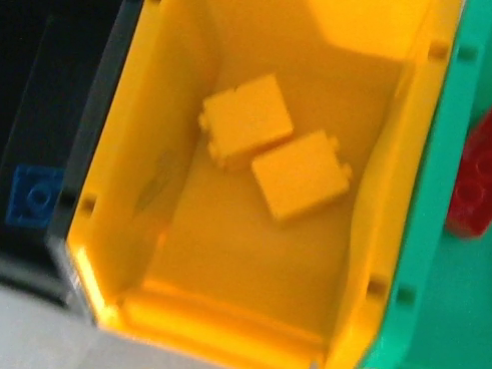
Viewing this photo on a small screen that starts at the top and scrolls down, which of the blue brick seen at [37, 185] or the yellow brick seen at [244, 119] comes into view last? the blue brick
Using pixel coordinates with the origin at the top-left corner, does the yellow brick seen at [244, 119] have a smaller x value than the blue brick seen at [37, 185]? no
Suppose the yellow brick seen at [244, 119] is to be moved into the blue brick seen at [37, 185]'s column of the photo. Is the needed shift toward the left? yes
